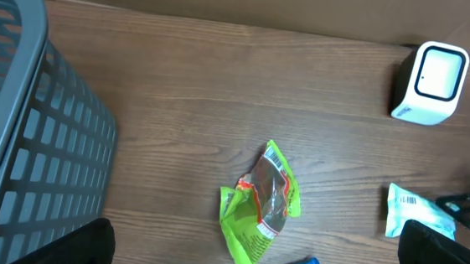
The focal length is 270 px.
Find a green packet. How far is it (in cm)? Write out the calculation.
Location: (258, 204)
Edge pixels: (225, 238), (293, 173)
Size in pixels = sqrt((293 - 225)^2 + (238 - 173)^2) = 94 px
Physical size: about 14.5 cm
Distance from the camera = focal length * physical size / size in pixels = 270 * 14.5 / 94 = 41.6 cm
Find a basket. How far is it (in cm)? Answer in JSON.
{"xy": [49, 126], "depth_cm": 26.9}
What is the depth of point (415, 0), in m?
0.45
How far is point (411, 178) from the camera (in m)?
0.49
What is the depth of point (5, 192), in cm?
20.2
